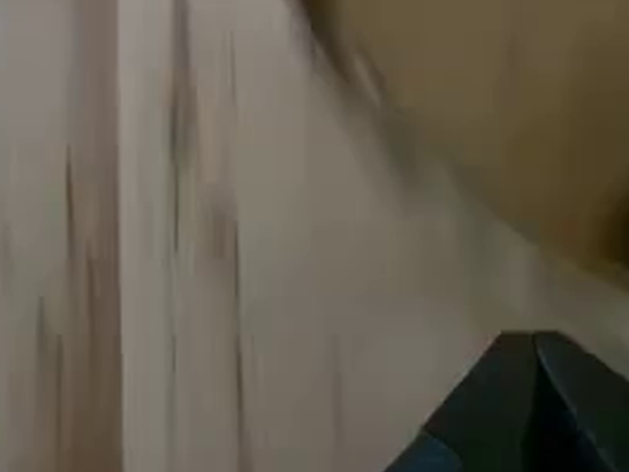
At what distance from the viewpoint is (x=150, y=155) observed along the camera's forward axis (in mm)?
139

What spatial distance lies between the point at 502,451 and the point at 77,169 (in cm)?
9.8

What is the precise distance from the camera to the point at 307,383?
119mm

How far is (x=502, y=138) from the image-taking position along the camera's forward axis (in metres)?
0.126

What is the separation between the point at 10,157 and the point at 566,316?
0.098 meters

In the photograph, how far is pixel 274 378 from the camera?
12.1 centimetres

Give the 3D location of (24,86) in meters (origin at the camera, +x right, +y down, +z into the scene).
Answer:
(-0.050, -0.027, 0.149)

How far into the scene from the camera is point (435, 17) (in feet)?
0.453

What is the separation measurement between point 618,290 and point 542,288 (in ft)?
0.039

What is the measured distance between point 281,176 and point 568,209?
0.158ft

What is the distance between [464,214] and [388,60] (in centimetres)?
3.3

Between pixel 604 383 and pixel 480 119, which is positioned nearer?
pixel 604 383

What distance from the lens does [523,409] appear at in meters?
0.076

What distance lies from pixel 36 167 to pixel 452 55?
0.074 meters

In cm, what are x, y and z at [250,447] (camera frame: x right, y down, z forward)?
(-0.9, 3.1, 11.8)

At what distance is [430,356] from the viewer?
116 millimetres

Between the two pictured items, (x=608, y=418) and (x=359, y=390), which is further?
(x=359, y=390)

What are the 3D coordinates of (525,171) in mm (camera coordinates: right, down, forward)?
(35, -11, 123)

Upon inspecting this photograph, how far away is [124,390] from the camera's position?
0.125m

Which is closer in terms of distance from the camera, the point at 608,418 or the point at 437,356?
the point at 608,418

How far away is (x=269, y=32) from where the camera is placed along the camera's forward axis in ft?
0.473
